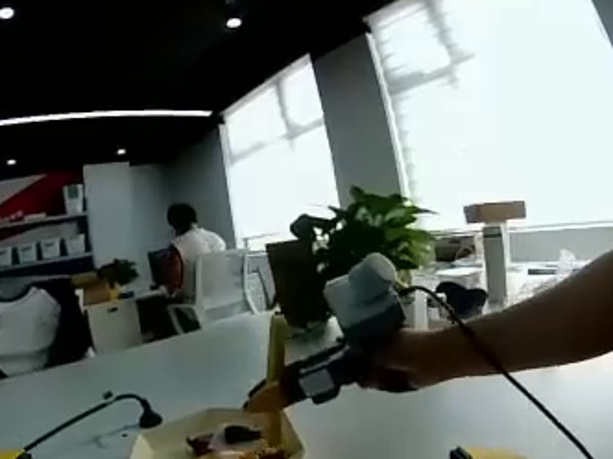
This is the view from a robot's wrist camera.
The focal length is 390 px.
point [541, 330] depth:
11.1 inches
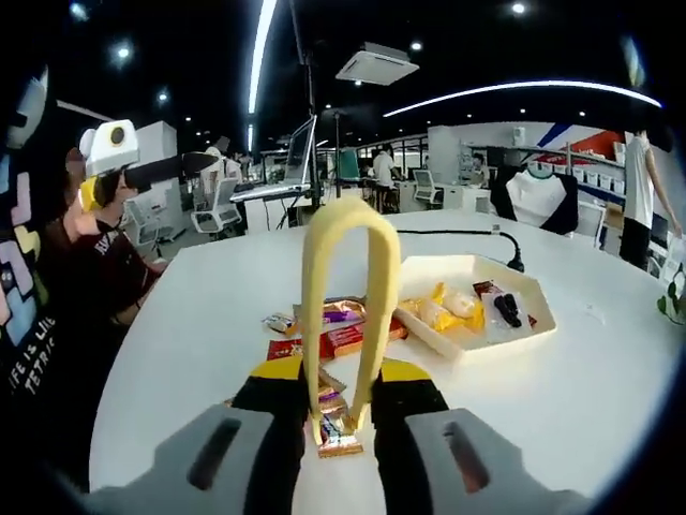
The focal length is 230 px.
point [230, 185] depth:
87.8 inches
